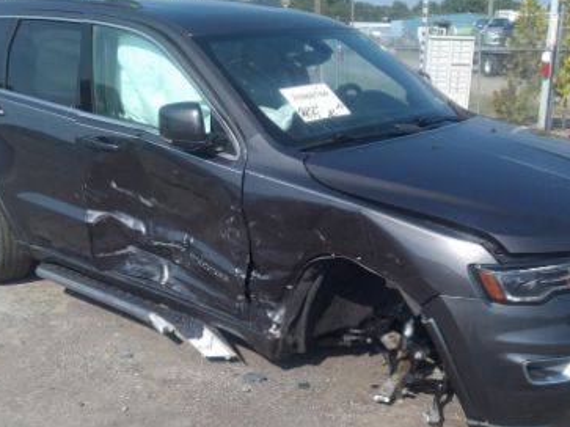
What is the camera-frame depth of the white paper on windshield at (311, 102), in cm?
406.2
